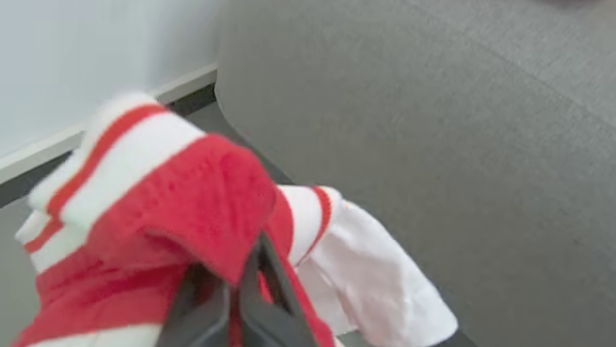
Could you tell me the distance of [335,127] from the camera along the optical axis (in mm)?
454

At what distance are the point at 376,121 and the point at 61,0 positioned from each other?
33.5 cm

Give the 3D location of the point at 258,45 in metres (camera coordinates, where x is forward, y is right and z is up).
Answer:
(0.485, -0.051, 0.129)

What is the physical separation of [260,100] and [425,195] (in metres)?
0.200

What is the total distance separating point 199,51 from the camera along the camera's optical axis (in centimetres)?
67.1

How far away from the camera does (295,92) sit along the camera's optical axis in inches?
18.57

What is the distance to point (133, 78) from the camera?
599 mm

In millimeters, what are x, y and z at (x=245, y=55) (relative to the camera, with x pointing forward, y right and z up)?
(502, -67, 124)

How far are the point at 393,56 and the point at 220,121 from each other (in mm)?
342

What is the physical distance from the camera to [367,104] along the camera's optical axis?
1.386 feet

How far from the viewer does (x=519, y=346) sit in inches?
16.69

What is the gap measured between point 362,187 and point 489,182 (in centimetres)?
11.7

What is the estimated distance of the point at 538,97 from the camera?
14.20 inches

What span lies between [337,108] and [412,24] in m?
0.092

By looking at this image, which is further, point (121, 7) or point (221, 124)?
point (221, 124)

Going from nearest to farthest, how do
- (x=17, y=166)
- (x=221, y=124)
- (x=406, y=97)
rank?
(x=406, y=97)
(x=17, y=166)
(x=221, y=124)

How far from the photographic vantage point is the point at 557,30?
376 millimetres

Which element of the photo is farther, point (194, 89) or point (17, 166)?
point (194, 89)

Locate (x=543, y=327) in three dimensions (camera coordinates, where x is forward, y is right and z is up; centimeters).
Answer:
(39.8, 18.3, -12.2)

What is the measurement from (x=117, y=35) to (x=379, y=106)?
325 mm

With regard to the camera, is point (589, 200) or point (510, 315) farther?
point (510, 315)

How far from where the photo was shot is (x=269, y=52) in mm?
476

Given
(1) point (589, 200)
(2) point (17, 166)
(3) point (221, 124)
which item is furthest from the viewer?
(3) point (221, 124)
